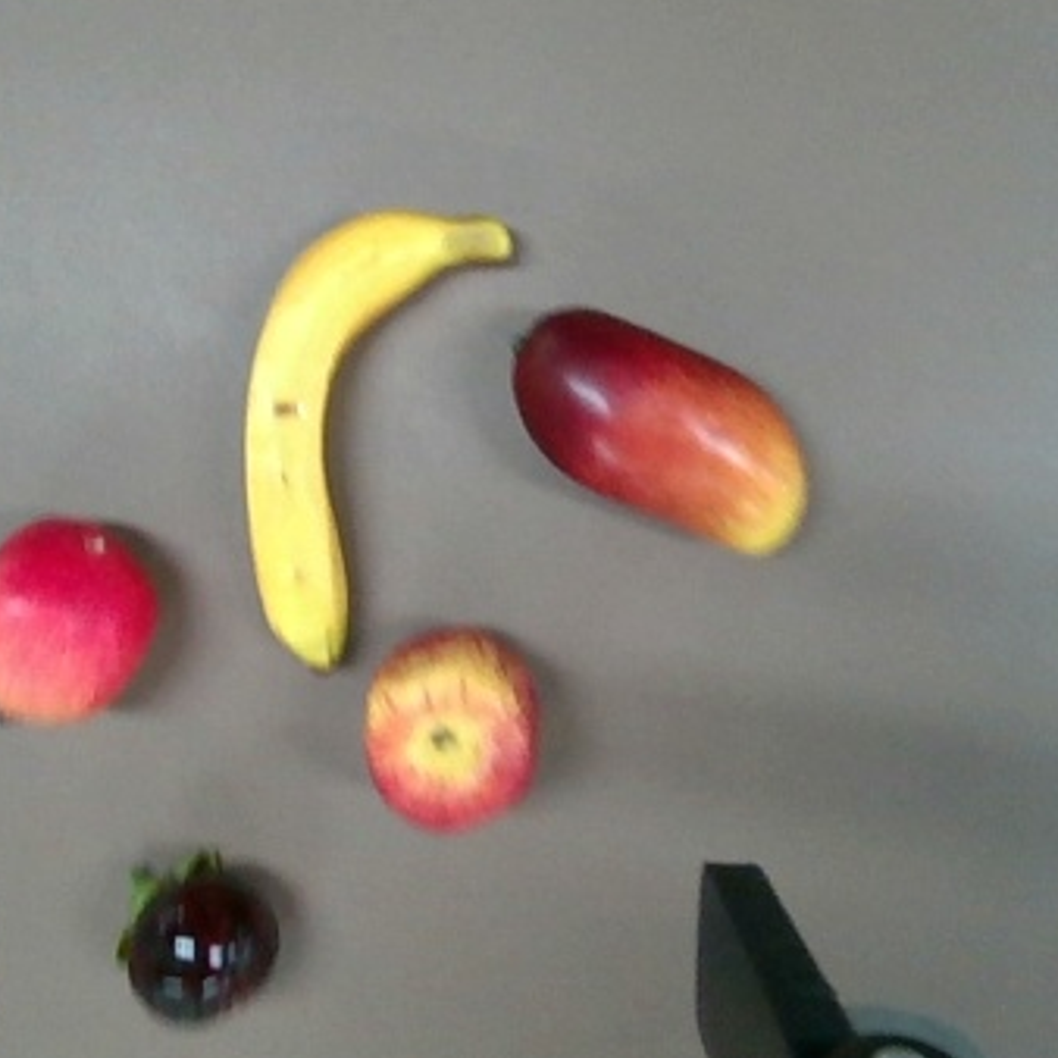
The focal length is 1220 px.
[request] What's the apple's width? Answer in inches. Number only.
[reply] 2.5
[request] What's the depth of the banana in this frame? Answer in inches. Number only.
[reply] 18.6
[request] What depth does the camera see the apple at? Answer in inches. Number only.
[reply] 17.4
